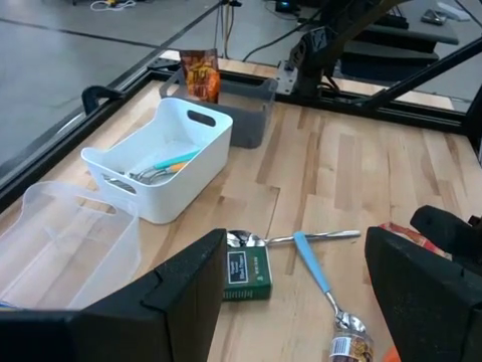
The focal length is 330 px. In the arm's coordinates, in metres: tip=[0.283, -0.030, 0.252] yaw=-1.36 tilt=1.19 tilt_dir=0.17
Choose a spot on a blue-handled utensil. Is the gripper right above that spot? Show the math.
Blue-handled utensil: pixel (346, 321)
Where the gripper would land: below the image
Gap right in the image ≈ 0.102 m
Gap up in the image ≈ 0.099 m
Image right, in the arm's axes = (cos(yaw), sin(yaw)) = (cos(-1.36), sin(-1.36)) = (0.209, -0.978)
Image up, in the arm's axes = (-sin(yaw), cos(yaw)) = (0.978, 0.209)
Move = gap right × image right + gap up × image up = 0.102 × (0.209, -0.978) + 0.099 × (0.978, 0.209) = (0.118, -0.079) m
Goal = tip + move = (0.283, -0.030) + (0.118, -0.079) = (0.401, -0.109) m
Length of the move = √(0.118² + (-0.079)²) = 0.142 m
Lined up (within 0.02 m)? 0.142 ≥ 0.02, so no
